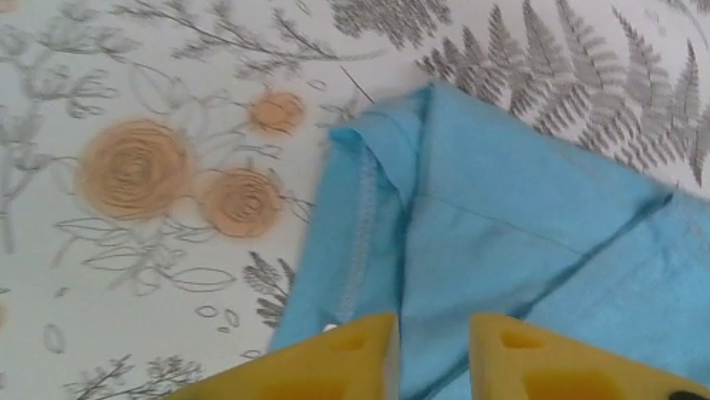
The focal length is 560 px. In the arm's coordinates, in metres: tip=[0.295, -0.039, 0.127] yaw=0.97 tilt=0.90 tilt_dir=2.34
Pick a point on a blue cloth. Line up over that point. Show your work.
Blue cloth: at (456, 212)
Going straight down, the gripper lands at: (359, 363)
Error right in the picture ≈ 0.036 m
Error up in the picture ≈ 0.055 m
Picture right, in the arm's axes = (cos(yaw), sin(yaw)) = (cos(0.97), sin(0.97)) = (0.565, 0.825)
Picture up, in the arm's axes = (-sin(yaw), cos(yaw)) = (-0.825, 0.565)
Move = error right * picture right + error up * picture up = 0.036 * (0.565, 0.825) + 0.055 * (-0.825, 0.565) = (-0.025, 0.061) m
Target = tip + move = (0.295, -0.039) + (-0.025, 0.061) = (0.270, 0.022) m
Length of the move = sqrt((-0.025)^2 + 0.061^2) = 0.066 m
Lined up already (within 0.02 m)? 0.066 >= 0.02, so no
